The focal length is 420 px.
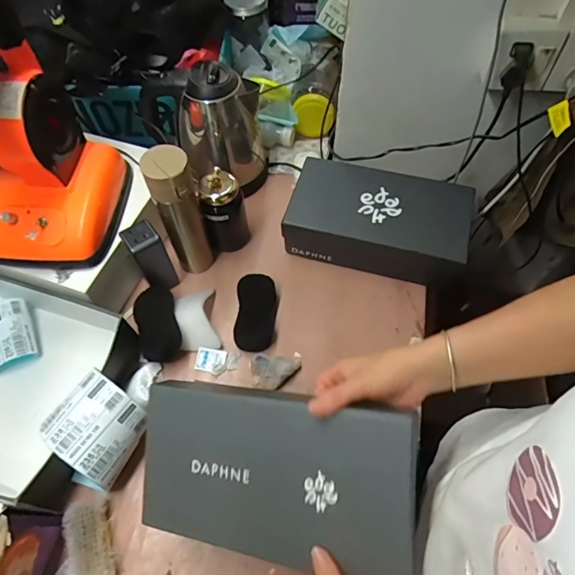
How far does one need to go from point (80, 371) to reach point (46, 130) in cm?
35.6

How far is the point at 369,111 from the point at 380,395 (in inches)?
20.07

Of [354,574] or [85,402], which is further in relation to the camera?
[85,402]

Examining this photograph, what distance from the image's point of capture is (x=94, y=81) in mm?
776

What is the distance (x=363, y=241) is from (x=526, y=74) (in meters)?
0.32

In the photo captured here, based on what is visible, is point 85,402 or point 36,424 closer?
point 85,402

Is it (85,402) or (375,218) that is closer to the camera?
(85,402)

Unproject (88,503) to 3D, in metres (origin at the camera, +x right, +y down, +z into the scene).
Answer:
(-0.265, 0.288, 0.561)

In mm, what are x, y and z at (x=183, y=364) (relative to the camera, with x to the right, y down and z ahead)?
(-165, 122, 667)

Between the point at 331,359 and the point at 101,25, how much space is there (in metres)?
0.74

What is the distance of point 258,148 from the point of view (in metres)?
0.82

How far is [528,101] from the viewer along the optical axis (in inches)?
25.90

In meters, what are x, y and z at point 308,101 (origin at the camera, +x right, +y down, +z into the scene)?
(0.041, -0.367, 0.832)

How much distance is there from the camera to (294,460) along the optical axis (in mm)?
420

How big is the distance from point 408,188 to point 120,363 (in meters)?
0.55

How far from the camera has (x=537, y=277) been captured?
1059 millimetres

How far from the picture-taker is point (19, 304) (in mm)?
676

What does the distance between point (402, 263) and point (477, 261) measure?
0.941 ft

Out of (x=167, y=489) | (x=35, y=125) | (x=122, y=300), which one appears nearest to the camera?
(x=167, y=489)

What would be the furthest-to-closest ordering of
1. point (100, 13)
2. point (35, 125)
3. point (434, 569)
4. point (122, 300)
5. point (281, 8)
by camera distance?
point (281, 8), point (100, 13), point (122, 300), point (35, 125), point (434, 569)

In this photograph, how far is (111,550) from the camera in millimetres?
539

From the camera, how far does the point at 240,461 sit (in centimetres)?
44.2

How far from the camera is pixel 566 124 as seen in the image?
1.877 ft
